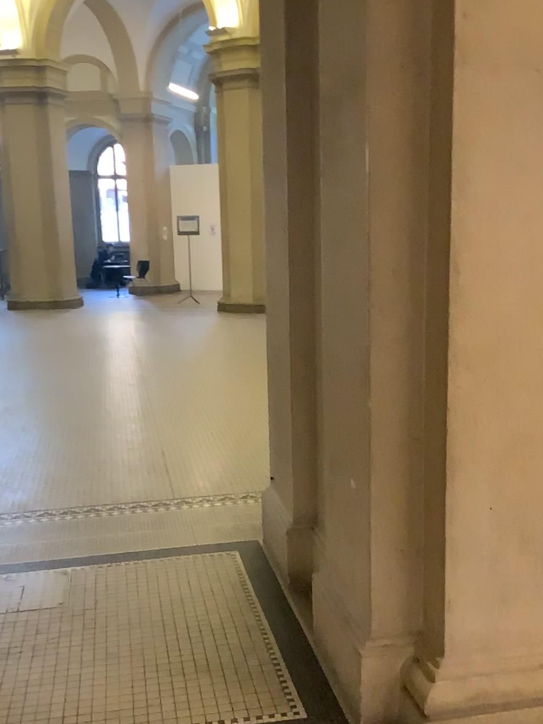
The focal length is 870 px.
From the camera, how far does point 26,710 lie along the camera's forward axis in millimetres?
2777

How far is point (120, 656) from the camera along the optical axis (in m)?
3.12

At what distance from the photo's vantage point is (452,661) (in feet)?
8.15

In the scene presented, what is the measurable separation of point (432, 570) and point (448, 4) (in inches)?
63.9

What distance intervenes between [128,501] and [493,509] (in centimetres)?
277

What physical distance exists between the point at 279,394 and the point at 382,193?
1396mm

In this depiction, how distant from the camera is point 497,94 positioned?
2.29 meters

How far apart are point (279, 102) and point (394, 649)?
2120mm

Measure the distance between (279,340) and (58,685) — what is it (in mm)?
1605

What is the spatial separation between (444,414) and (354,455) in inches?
17.9

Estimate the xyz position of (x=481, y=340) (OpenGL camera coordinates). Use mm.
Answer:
(576, 58, -2388)

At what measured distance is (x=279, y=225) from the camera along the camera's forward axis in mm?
3583

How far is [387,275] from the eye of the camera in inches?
101

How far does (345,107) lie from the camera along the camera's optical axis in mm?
2653

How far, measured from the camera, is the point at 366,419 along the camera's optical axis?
2.67 meters

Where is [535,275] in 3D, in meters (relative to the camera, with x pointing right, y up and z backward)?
(0.72, 0.24, -2.39)

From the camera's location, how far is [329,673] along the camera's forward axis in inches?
117

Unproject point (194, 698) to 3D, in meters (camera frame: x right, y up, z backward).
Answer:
(-0.25, -1.11, -2.84)

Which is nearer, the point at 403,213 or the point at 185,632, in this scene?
the point at 403,213
